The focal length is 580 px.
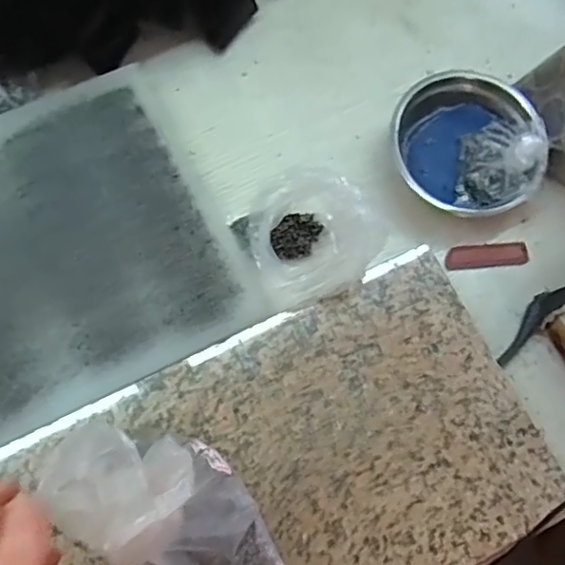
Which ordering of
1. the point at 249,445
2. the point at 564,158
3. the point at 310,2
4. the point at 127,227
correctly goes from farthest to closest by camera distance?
the point at 310,2, the point at 564,158, the point at 127,227, the point at 249,445

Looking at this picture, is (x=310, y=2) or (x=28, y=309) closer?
(x=28, y=309)

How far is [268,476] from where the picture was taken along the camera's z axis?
0.511 metres

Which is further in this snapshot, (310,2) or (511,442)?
(310,2)

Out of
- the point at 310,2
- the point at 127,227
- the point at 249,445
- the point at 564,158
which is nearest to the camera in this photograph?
the point at 249,445

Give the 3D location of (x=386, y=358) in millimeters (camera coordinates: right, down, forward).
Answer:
(102, 79, 563)

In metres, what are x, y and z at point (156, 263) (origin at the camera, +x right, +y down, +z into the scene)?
(-0.122, -0.012, 0.574)

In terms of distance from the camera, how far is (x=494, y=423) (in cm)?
54.8

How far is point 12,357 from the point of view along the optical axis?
53.0 cm

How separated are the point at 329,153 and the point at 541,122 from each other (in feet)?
0.743

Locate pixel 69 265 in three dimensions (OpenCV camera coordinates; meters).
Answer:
(-0.202, -0.010, 0.566)

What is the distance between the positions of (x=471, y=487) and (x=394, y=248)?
269 mm

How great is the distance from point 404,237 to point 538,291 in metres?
0.156

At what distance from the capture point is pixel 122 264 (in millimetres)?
572

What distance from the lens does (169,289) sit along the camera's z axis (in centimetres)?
56.5

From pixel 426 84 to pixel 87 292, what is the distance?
40.4 cm

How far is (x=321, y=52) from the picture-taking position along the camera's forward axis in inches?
28.53

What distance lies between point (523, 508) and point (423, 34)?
0.550m

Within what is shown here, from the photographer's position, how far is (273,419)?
533mm

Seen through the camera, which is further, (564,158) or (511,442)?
(564,158)

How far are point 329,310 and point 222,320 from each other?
0.346 feet

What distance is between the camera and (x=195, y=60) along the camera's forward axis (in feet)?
2.268

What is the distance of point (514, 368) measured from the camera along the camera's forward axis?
60.4 cm
